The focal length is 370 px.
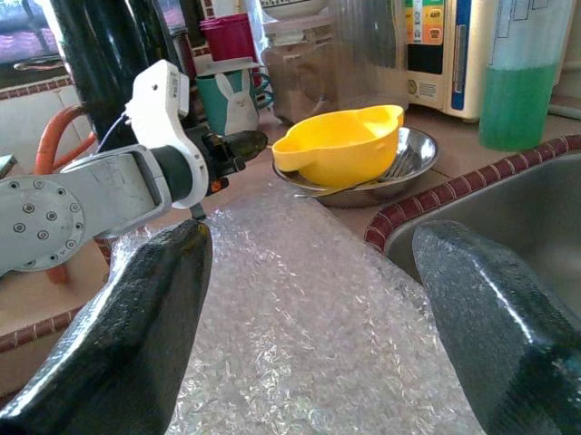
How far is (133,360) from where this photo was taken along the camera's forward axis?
5.6 cm

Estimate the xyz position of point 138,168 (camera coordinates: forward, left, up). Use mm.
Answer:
(261, 110, 32)

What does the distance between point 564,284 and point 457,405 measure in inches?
13.41

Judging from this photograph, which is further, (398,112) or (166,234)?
(398,112)

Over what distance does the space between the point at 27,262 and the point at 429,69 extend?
437mm

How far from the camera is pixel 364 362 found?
174 millimetres

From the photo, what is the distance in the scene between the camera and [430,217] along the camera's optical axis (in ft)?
1.064

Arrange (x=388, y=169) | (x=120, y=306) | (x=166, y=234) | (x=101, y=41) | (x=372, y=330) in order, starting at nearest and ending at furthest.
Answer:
1. (x=120, y=306)
2. (x=166, y=234)
3. (x=372, y=330)
4. (x=388, y=169)
5. (x=101, y=41)

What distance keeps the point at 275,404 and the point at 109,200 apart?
0.168 m

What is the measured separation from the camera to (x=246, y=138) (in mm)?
335

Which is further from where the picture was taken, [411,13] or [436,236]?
[411,13]

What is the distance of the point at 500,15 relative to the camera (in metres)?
0.324

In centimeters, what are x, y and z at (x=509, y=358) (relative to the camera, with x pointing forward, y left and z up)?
(6.1, -3.7, -2.5)

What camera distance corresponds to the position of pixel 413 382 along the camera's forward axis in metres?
0.161

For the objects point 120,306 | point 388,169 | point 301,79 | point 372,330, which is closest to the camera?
point 120,306

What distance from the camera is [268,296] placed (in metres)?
0.227

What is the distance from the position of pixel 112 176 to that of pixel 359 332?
18.6cm

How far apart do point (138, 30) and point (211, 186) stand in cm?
24.8

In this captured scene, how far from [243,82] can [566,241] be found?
439mm

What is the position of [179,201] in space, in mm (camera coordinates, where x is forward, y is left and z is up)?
(299, 92, 9)

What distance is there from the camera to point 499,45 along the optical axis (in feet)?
1.095

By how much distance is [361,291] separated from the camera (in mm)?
213

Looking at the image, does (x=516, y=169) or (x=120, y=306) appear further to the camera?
(x=516, y=169)
